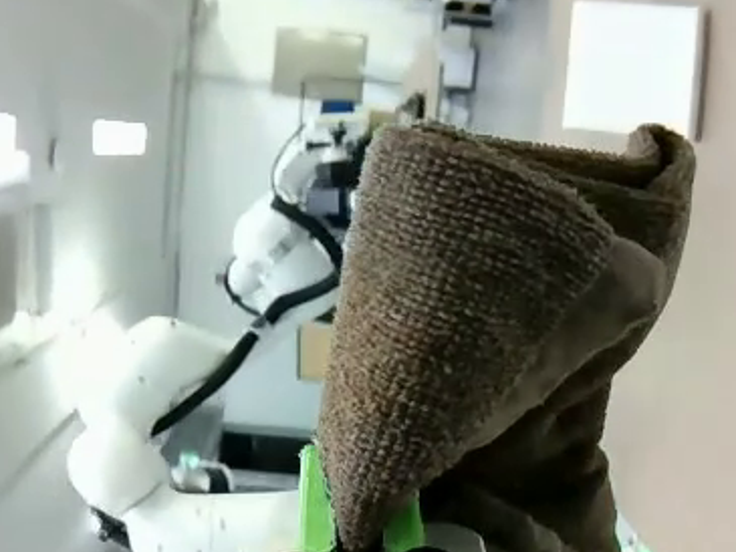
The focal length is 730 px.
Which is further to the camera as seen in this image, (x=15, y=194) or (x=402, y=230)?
(x=15, y=194)

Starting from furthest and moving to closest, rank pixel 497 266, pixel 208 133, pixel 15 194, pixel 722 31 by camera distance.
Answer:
pixel 208 133
pixel 15 194
pixel 722 31
pixel 497 266

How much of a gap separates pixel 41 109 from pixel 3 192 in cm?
57.2

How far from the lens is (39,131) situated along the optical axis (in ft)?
11.12

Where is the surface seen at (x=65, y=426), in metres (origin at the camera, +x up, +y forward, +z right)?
(-0.867, 3.920, -1.722)

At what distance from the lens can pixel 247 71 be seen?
5952mm

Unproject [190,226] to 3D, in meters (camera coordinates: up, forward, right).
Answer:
(0.412, 6.030, -1.479)

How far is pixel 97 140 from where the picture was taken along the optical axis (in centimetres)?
422.1

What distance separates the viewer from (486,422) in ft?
0.43

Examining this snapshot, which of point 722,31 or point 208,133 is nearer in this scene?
point 722,31

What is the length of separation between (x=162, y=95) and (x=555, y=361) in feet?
18.85

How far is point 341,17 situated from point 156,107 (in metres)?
1.76

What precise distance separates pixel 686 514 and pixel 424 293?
1.558 ft

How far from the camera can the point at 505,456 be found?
154 millimetres

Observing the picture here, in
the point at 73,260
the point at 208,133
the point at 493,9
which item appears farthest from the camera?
the point at 208,133

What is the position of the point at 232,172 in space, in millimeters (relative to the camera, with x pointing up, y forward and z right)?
(861, 6001, -1115)

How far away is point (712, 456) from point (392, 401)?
43.8 centimetres

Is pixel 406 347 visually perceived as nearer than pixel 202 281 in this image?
Yes

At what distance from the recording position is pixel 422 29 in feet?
19.53

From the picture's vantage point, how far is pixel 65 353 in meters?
3.94

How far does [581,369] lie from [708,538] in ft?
1.32

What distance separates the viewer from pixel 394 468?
126 mm

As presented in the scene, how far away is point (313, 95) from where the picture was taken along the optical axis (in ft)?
19.61
